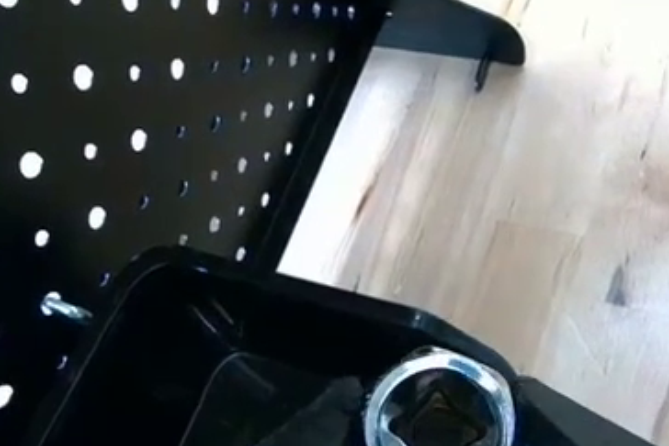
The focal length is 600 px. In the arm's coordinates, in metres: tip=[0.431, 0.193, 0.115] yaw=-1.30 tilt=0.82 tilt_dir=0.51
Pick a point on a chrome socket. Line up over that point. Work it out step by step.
Chrome socket: pixel (438, 434)
Spot straight below the gripper: (445, 406)
Gap right in the picture: about 0.001 m
Gap up in the picture: about -0.008 m
Picture right, in the arm's axes = (cos(yaw), sin(yaw)) = (cos(-1.30), sin(-1.30)) = (0.267, -0.964)
Picture up, in the arm's axes = (-sin(yaw), cos(yaw)) = (0.964, 0.267)
Move = gap right * picture right + gap up * picture up = 0.001 * (0.267, -0.964) + (-0.008) * (0.964, 0.267) = (-0.007, -0.003) m
Goal = tip + move = (0.431, 0.193) + (-0.007, -0.003) = (0.424, 0.190) m
Length of the move = sqrt((-0.007)^2 + (-0.003)^2) = 0.008 m
Lined up before the move (within 0.02 m)? 0.008 < 0.02, so yes
